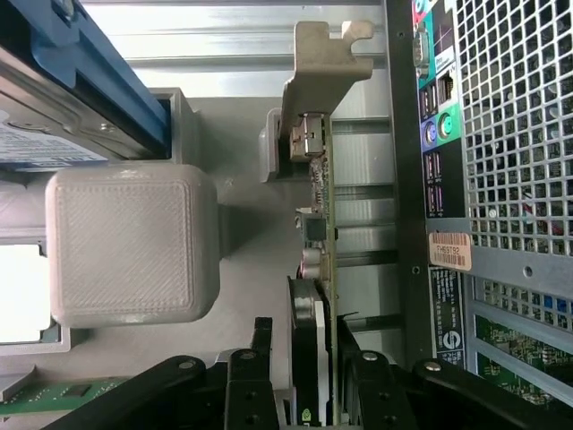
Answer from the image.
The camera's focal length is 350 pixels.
Point [277, 58] or the gpu at [315, 225]: which one is farther away from the camera? -> Point [277, 58].
Which of these is closer to the viewer: point [343, 184] or point [149, 228]? -> Point [149, 228].
Which of these is closer to the viewer: point [548, 29] or point [360, 183]? -> Point [548, 29].
Give the depth of point [137, 244] relative to the camera. -> 6 cm.
